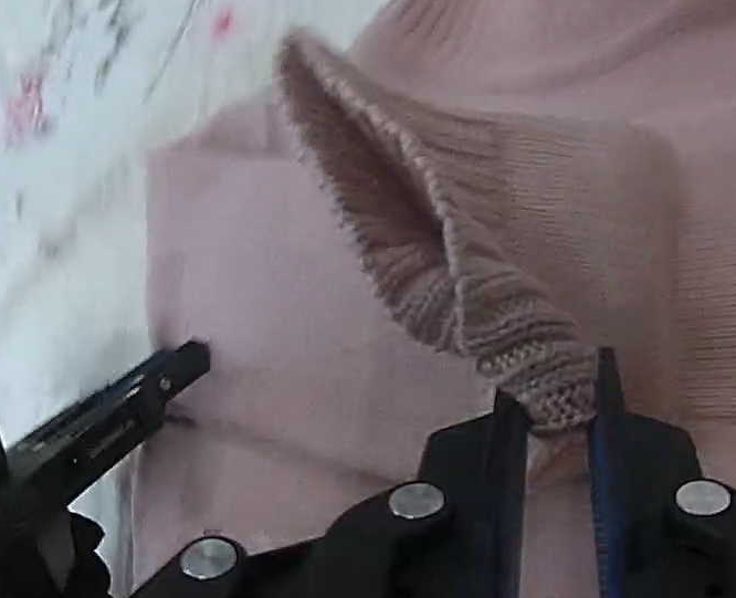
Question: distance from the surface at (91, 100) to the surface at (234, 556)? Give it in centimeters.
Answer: I'd say 50.6 cm.

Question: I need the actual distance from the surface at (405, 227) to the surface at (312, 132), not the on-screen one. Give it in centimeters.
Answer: Roughly 3.5 cm in a straight line.

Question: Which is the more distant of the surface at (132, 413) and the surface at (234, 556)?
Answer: My answer is the surface at (132, 413).

